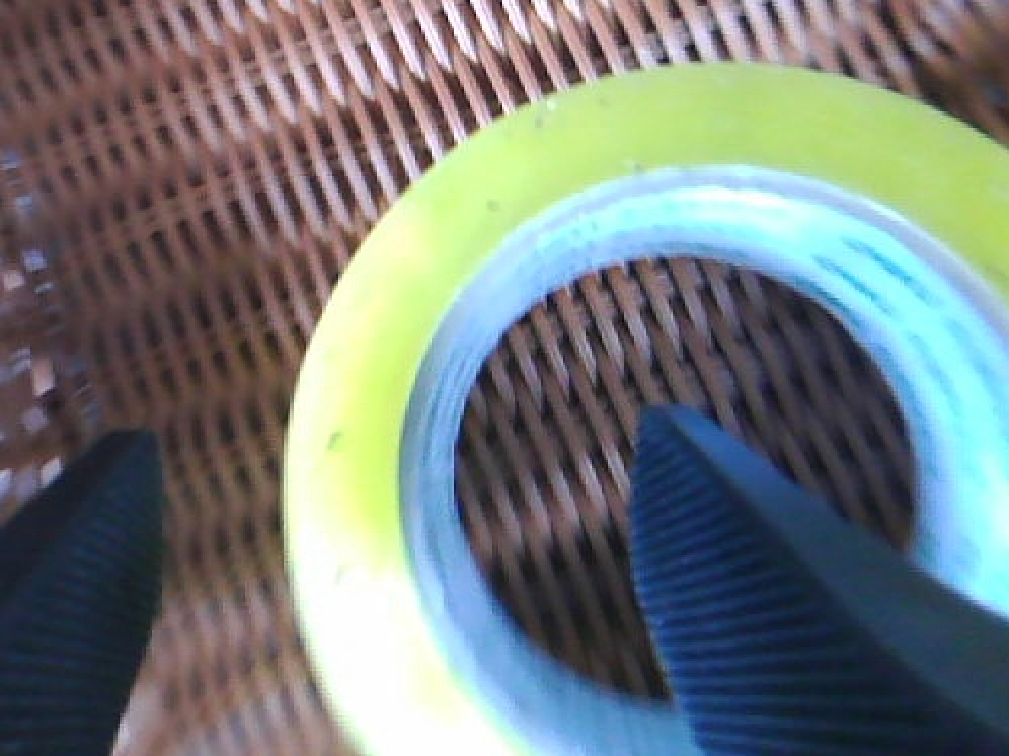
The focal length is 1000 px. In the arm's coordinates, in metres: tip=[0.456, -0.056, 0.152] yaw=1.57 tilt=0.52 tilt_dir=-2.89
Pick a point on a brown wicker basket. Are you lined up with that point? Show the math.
Brown wicker basket: at (126, 45)
Where the gripper would land: (437, 495)
Offset right in the image ≈ -0.070 m
Offset up in the image ≈ 0.081 m
Image right, in the arm's axes = (cos(yaw), sin(yaw)) = (cos(1.57), sin(1.57)) = (0.001, 1.000)
Image up, in the arm's axes = (-sin(yaw), cos(yaw)) = (-1.000, 0.001)
Move = offset right × image right + offset up × image up = -0.070 × (0.001, 1.000) + 0.081 × (-1.000, 0.001) = (-0.081, -0.070) m
Goal = tip + move = (0.456, -0.056) + (-0.081, -0.070) = (0.375, -0.126) m
Distance to move = √((-0.081)² + (-0.070)²) = 0.107 m
Lined up (within 0.02 m)? 0.107 ≥ 0.02, so no
